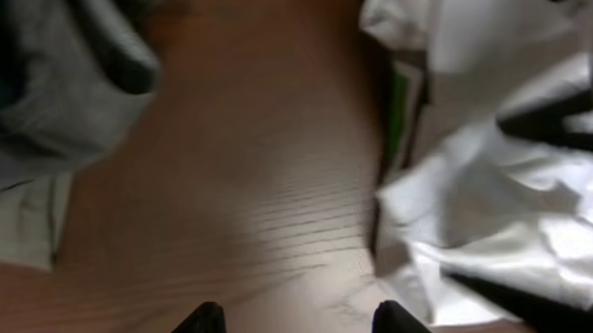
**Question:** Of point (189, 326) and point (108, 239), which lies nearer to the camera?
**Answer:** Of point (189, 326) and point (108, 239), the one in front from the camera's view is point (189, 326).

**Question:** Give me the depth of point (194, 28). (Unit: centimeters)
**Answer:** The depth of point (194, 28) is 25.1 centimetres.

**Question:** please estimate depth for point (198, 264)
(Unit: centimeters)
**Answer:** The range from the camera to point (198, 264) is 29.4 centimetres.

